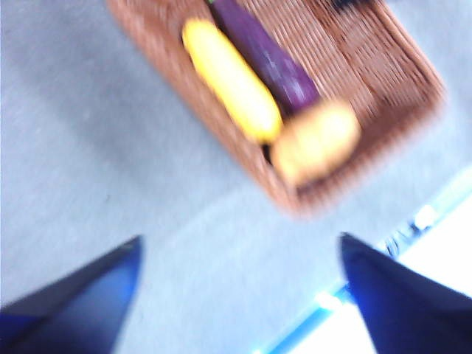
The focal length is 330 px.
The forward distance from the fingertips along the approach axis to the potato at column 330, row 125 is 20 cm.
